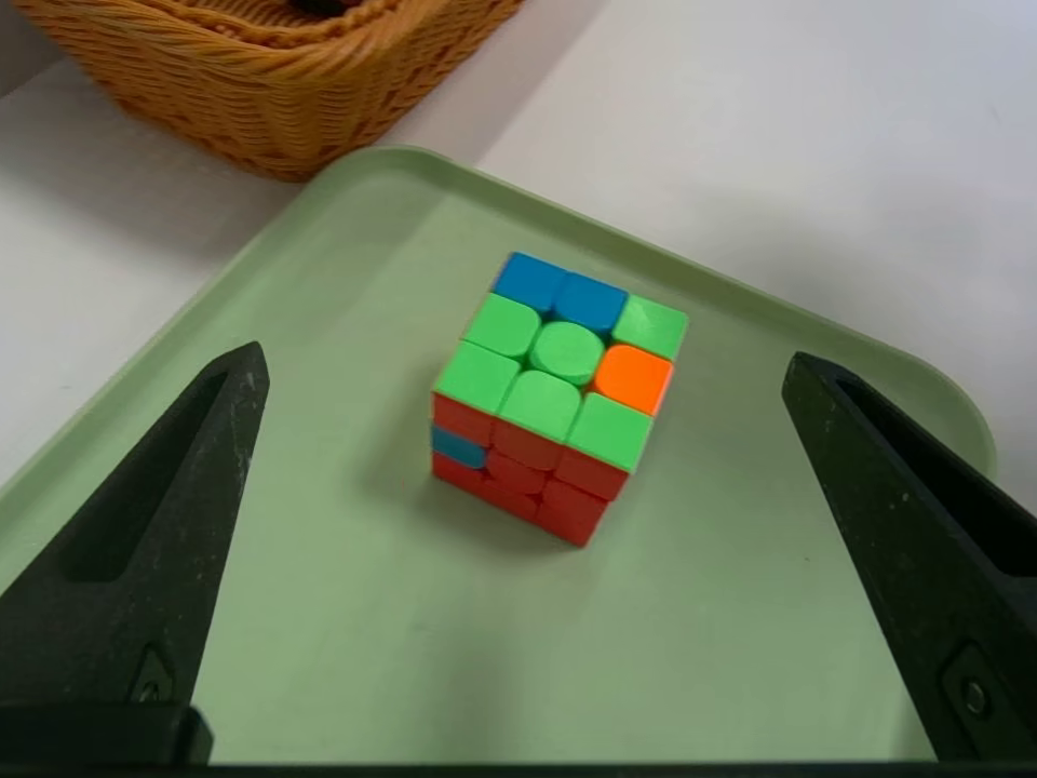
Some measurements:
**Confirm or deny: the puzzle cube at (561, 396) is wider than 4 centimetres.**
yes

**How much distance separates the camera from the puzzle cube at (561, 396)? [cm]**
18.1 centimetres

